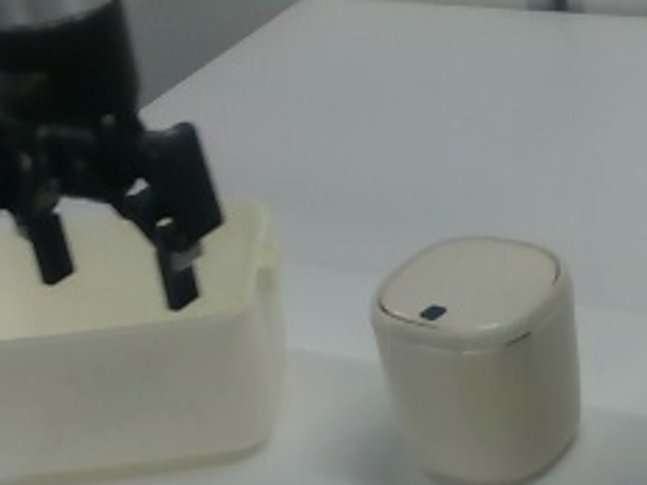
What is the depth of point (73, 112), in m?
0.856
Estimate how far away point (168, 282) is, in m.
0.909
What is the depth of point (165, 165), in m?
0.863
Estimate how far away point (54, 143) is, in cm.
89.7
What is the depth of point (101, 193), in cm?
89.0
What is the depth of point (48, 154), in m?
0.895
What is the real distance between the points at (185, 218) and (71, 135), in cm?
7.8
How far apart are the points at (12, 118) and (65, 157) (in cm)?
4.2
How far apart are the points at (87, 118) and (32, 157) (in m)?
0.056
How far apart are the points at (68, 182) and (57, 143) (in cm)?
2.3
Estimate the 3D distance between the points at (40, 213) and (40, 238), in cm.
1.4
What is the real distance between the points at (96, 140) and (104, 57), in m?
0.047
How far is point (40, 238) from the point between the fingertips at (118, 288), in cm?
5.2
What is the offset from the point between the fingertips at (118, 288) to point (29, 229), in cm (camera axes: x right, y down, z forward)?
-4.9, -3.2, -0.4
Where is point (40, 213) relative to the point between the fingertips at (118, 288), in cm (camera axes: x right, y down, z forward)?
-4.3, -4.2, -0.1
